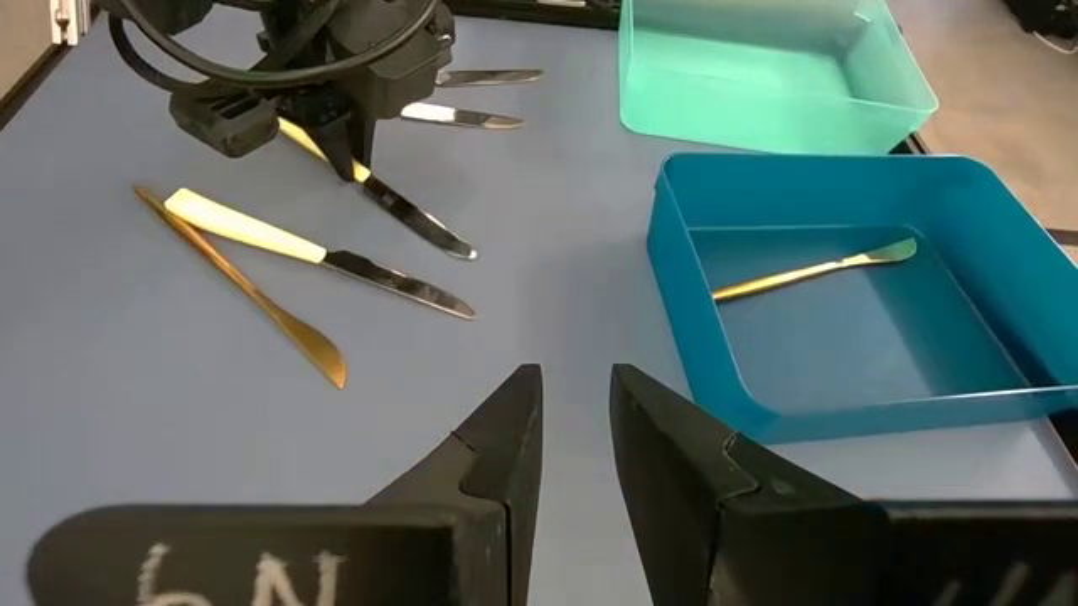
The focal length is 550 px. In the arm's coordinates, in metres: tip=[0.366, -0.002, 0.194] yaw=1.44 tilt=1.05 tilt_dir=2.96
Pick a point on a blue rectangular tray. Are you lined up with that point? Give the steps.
Blue rectangular tray: at (1011, 404)
Spot straight below the gripper: (520, 596)
Error right in the image ≈ 0.274 m
Error up in the image ≈ 0.094 m
Image right, in the arm's axes = (cos(yaw), sin(yaw)) = (cos(1.44), sin(1.44)) = (0.130, 0.991)
Image up, in the arm's axes = (-sin(yaw), cos(yaw)) = (-0.991, 0.130)
Move = error right × image right + error up × image up = 0.274 × (0.130, 0.991) + 0.094 × (-0.991, 0.130) = (-0.058, 0.284) m
Goal = tip + move = (0.366, -0.002) + (-0.058, 0.284) = (0.308, 0.282) m
Length of the move = √((-0.058)² + 0.284²) = 0.290 m
Lined up (within 0.02 m)? 0.290 ≥ 0.02, so no
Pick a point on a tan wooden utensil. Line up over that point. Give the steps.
Tan wooden utensil: at (816, 268)
Spot straight below the gripper: (520, 596)
Error right in the image ≈ 0.213 m
Error up in the image ≈ 0.217 m
Image right, in the arm's axes = (cos(yaw), sin(yaw)) = (cos(1.44), sin(1.44)) = (0.130, 0.991)
Image up, in the arm's axes = (-sin(yaw), cos(yaw)) = (-0.991, 0.130)
Move = error right × image right + error up × image up = 0.213 × (0.130, 0.991) + 0.217 × (-0.991, 0.130) = (-0.187, 0.239) m
Goal = tip + move = (0.366, -0.002) + (-0.187, 0.239) = (0.179, 0.237) m
Length of the move = √((-0.187)² + 0.239²) = 0.303 m
Lined up to begin with (within 0.02 m)? 0.303 ≥ 0.02, so no
